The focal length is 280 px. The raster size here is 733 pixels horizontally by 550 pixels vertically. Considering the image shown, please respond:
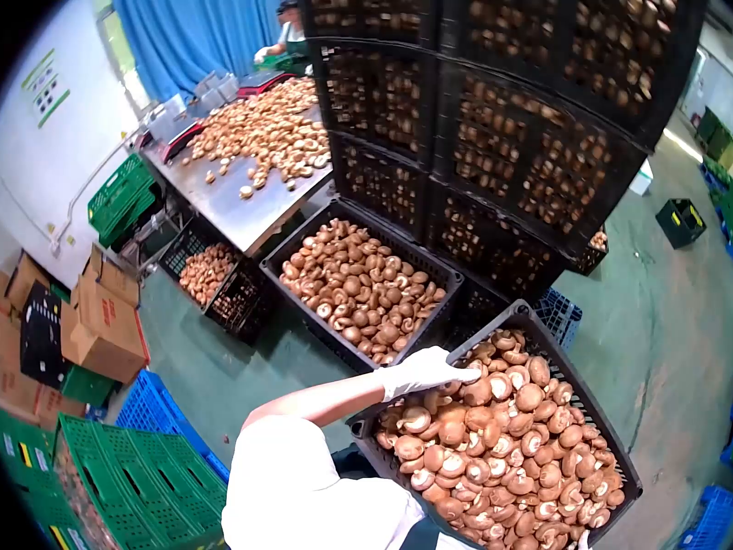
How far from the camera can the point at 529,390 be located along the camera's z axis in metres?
0.396

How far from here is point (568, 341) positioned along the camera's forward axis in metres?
1.135

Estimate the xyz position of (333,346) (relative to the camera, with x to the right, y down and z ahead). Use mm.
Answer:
(-157, 333, 1291)

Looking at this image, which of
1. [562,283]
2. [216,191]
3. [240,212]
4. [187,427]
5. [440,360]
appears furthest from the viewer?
[562,283]

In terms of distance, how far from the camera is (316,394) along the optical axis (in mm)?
358

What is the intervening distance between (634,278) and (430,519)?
2034 millimetres

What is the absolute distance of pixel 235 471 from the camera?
0.646 feet

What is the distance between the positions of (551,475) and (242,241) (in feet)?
3.284

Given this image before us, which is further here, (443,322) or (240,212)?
(443,322)

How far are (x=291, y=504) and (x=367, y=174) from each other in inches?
31.82

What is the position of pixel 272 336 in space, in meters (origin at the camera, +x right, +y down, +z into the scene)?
(-0.523, 0.333, 1.464)

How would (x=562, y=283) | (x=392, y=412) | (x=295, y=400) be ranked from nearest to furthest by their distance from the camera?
(x=295, y=400) → (x=392, y=412) → (x=562, y=283)

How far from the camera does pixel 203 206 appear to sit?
1.001 meters

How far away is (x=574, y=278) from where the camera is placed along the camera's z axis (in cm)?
141.1

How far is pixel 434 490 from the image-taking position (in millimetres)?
385

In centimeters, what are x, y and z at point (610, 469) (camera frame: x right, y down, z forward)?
(45.9, 38.0, 28.4)

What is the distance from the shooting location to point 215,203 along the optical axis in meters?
0.995

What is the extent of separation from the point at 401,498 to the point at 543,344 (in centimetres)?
36.3

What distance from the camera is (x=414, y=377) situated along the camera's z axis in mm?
375

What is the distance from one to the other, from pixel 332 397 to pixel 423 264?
0.610 meters

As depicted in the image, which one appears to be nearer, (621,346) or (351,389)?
(351,389)

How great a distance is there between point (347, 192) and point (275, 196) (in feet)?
0.848
